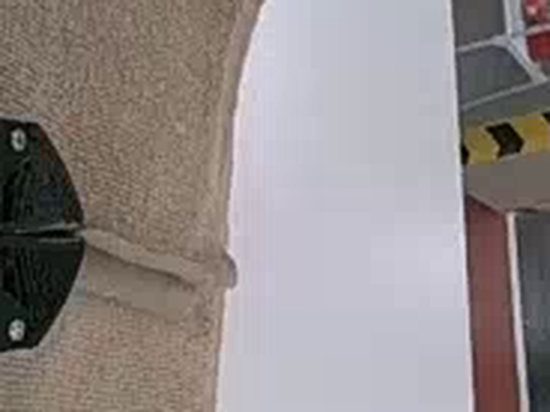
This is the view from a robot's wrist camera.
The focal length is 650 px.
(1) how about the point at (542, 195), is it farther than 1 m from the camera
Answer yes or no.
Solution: Yes.
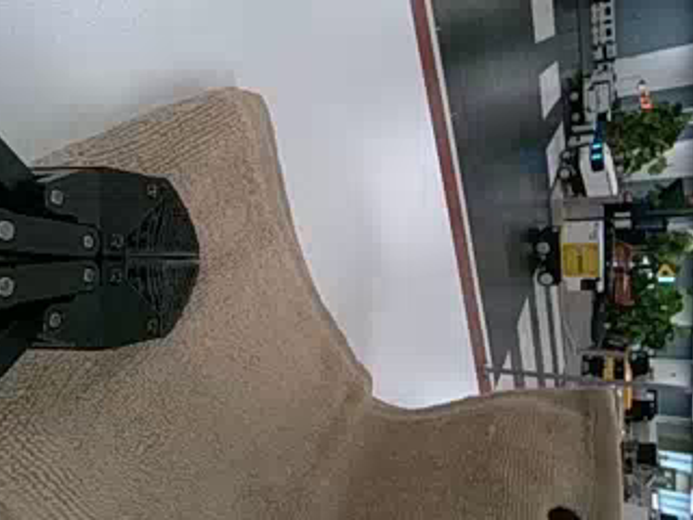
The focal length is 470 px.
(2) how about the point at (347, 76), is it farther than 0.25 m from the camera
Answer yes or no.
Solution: Yes.
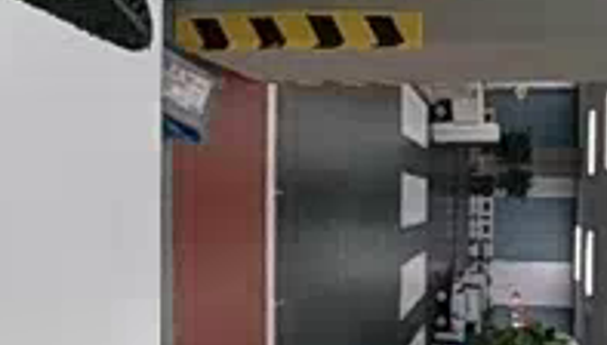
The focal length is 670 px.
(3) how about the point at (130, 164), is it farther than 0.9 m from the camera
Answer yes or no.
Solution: No.
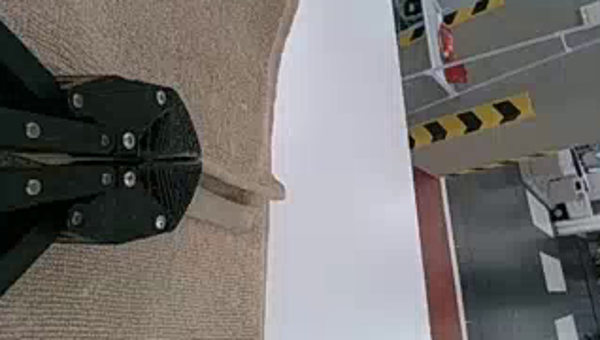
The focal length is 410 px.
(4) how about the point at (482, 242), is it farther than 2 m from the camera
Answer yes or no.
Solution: Yes.
